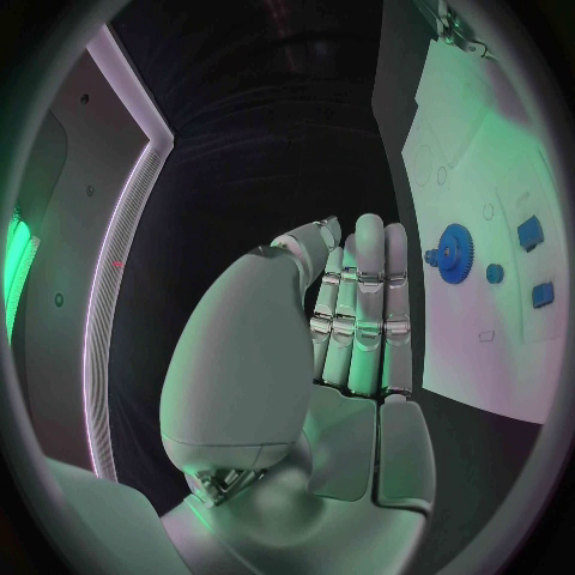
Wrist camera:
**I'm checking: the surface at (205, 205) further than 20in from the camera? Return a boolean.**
true

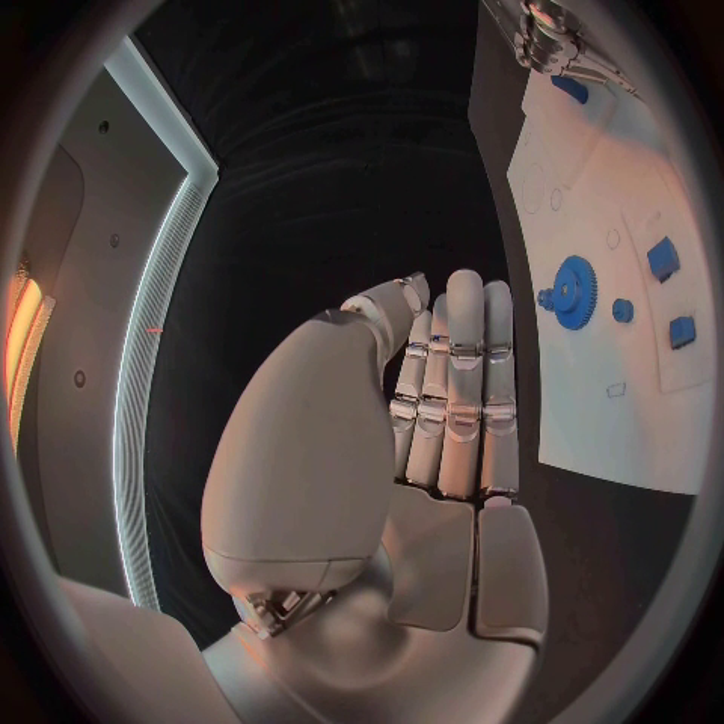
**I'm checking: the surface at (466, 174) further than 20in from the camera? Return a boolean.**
true

